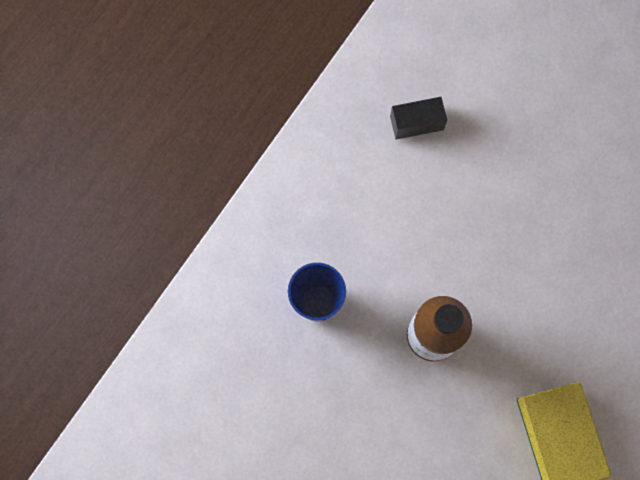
the block at (x=418, y=118) camera range: 105.2 cm.
range the block at (x=418, y=118) to the sponge at (x=563, y=434): 41.8 cm.
line length the bottle at (x=439, y=328) to the spot at (x=575, y=227): 28.5 cm.
deeper of the spot at (x=106, y=81) and the sponge at (x=563, y=434): The spot at (x=106, y=81).
farther of the cup at (x=317, y=291) and the spot at (x=266, y=112): The spot at (x=266, y=112).
3D distance between the spot at (x=266, y=112) and the cup at (x=317, y=291): 83.4 cm.
depth margin the spot at (x=289, y=46) over the bottle at (x=439, y=328): 94.7 cm.
